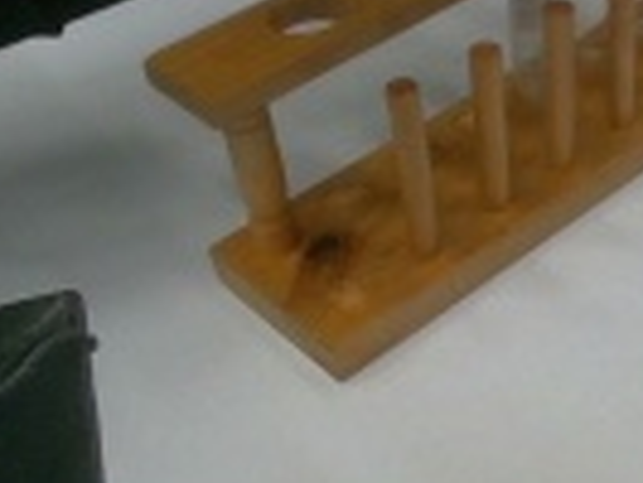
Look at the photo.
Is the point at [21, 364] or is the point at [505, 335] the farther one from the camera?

the point at [505, 335]

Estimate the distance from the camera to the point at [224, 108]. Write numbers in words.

two hundred eighty-two millimetres

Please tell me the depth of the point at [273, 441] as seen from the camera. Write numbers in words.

two hundred ninety-seven millimetres

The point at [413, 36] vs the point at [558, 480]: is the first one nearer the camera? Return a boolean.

false

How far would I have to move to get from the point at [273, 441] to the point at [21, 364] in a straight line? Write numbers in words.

two hundred twenty-four millimetres

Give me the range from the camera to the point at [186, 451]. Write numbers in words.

three hundred one millimetres

